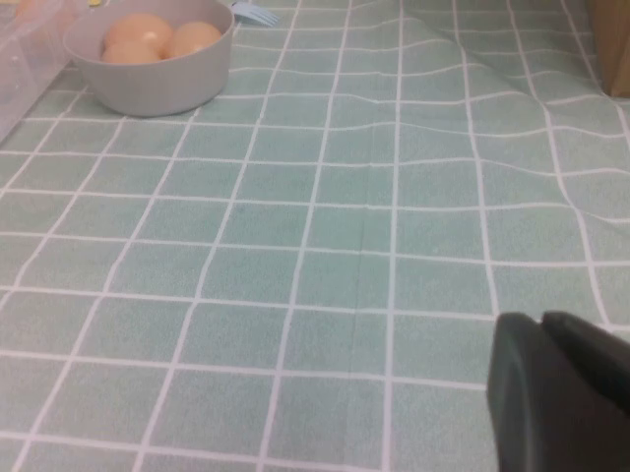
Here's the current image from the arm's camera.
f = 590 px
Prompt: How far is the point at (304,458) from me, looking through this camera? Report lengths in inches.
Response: 9.1

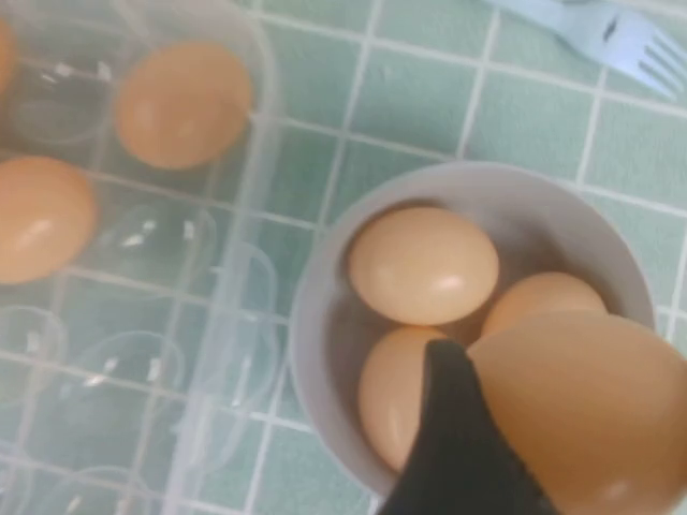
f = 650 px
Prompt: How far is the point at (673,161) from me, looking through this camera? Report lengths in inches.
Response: 10.4

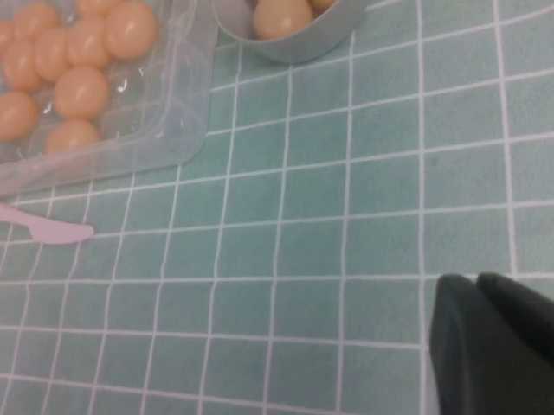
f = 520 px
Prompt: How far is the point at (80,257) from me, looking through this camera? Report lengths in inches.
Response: 17.4

